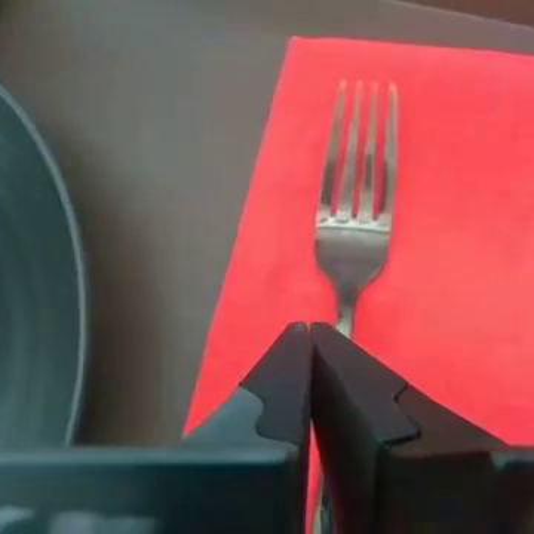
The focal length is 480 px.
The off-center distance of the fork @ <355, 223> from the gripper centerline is 1.4 centimeters to the right.
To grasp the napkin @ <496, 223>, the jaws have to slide right.
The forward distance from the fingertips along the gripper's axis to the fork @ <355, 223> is 4.2 centimeters.
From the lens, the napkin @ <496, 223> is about 14.3 centimeters away.
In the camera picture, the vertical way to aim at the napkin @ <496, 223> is up.
